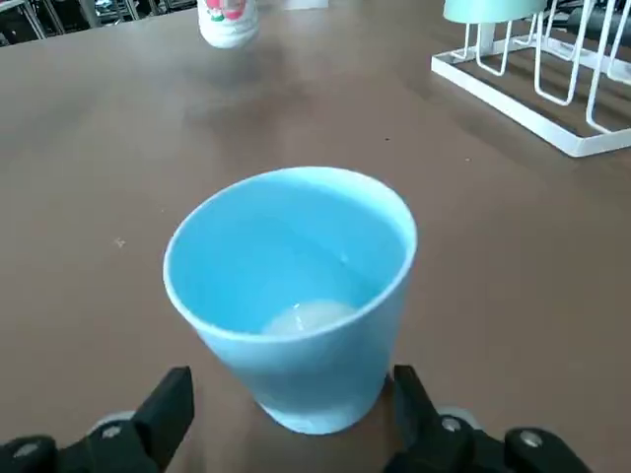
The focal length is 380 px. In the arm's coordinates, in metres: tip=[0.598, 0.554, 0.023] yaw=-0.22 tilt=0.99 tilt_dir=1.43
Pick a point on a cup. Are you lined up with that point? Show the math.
Cup: at (294, 296)
Spot straight below the gripper: (301, 390)
Gap right in the image ≈ -0.001 m
Gap up in the image ≈ 0.035 m
Image right, in the arm's axes = (cos(yaw), sin(yaw)) = (cos(-0.22), sin(-0.22)) = (0.976, -0.218)
Image up, in the arm's axes = (-sin(yaw), cos(yaw)) = (0.218, 0.976)
Move = gap right * image right + gap up * image up = -0.001 * (0.976, -0.218) + 0.035 * (0.218, 0.976) = (0.007, 0.034) m
New position = tip + move = (0.598, 0.554) + (0.007, 0.034) = (0.605, 0.588) m
Length of the move = sqrt(0.007^2 + 0.034^2) = 0.035 m
Lined up (within 0.02 m)? 0.035 >= 0.02, so no
